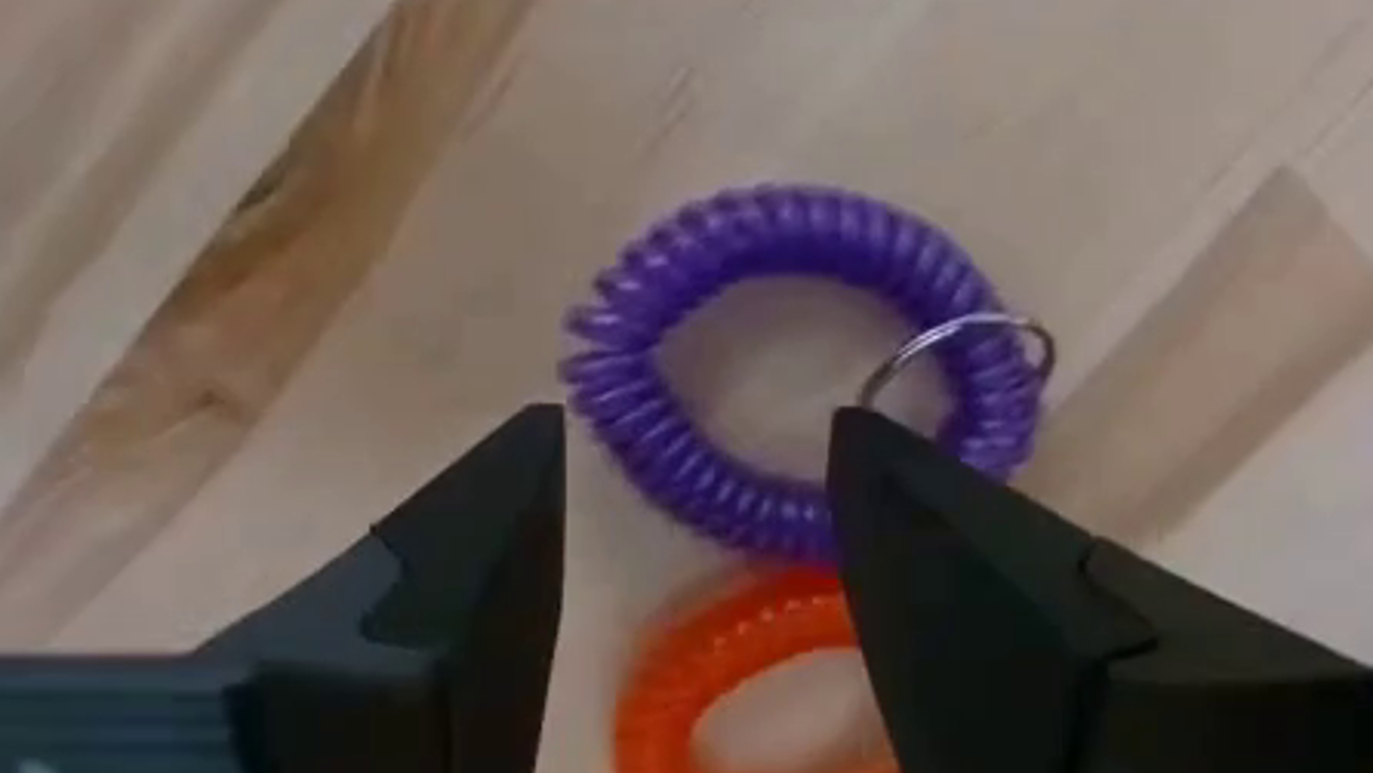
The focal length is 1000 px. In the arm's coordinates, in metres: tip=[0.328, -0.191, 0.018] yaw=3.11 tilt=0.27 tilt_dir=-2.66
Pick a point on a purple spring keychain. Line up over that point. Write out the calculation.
Purple spring keychain: pixel (648, 340)
Spot straight below the gripper: (700, 443)
Error right in the picture ≈ -0.006 m
Error up in the picture ≈ 0.013 m
Picture right, in the arm's axes = (cos(yaw), sin(yaw)) = (cos(3.11), sin(3.11)) = (-1.000, 0.032)
Picture up, in the arm's axes = (-sin(yaw), cos(yaw)) = (-0.032, -1.000)
Move = error right × picture right + error up × picture up = -0.006 × (-1.000, 0.032) + 0.013 × (-0.032, -1.000) = (0.006, -0.013) m
New position = tip + move = (0.328, -0.191) + (0.006, -0.013) = (0.334, -0.204) m
Distance to move = √(0.006² + (-0.013)²) = 0.014 m
Lined up before moving (within 0.02 m)? 0.014 < 0.02, so yes
